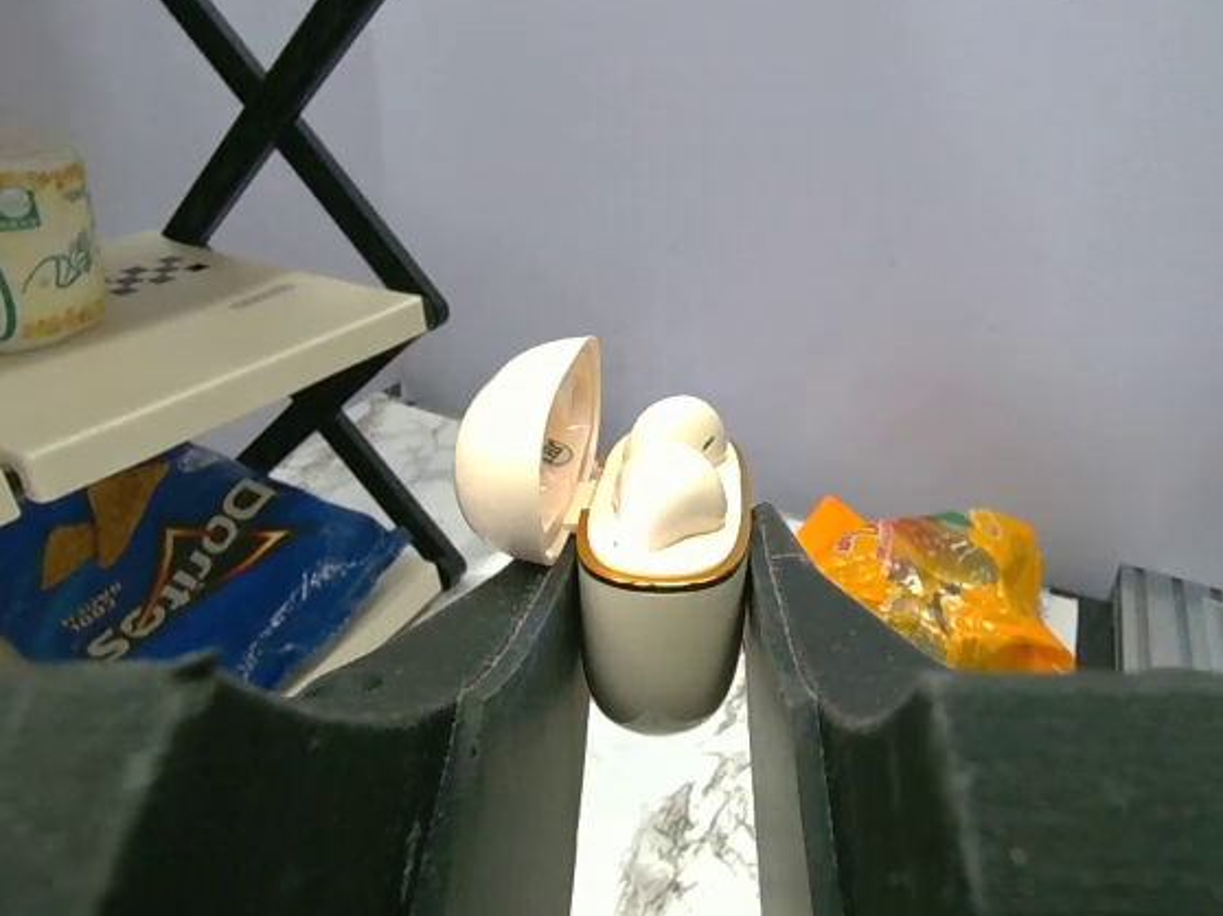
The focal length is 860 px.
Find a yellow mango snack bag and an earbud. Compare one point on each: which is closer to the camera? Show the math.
Yellow mango snack bag: pixel (952, 581), depth ~ 58.3 cm
Earbud: pixel (669, 500), depth ~ 10.9 cm
Compare the depths: 10.9 < 58.3
Answer: earbud
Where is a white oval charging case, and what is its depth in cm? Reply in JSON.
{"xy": [660, 610], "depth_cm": 9.8}
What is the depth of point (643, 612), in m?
0.097
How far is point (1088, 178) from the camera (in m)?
0.609
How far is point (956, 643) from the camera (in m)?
0.562
